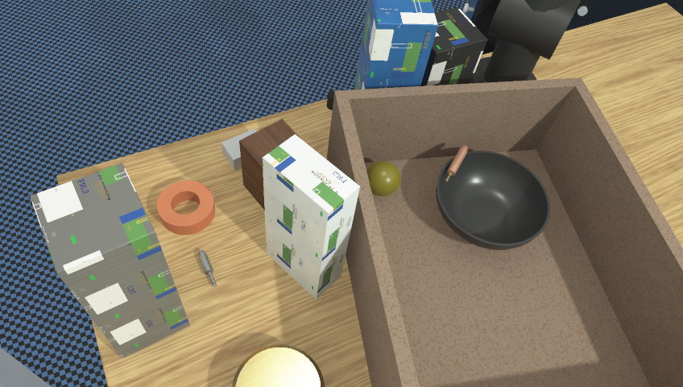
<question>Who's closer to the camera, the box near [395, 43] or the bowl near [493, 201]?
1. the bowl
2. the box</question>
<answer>2. the box</answer>
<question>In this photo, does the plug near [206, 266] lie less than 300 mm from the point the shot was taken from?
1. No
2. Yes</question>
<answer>1. No</answer>
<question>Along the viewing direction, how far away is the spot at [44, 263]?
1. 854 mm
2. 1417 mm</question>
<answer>2. 1417 mm</answer>
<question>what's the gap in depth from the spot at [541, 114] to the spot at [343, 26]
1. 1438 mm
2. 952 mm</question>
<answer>1. 1438 mm</answer>
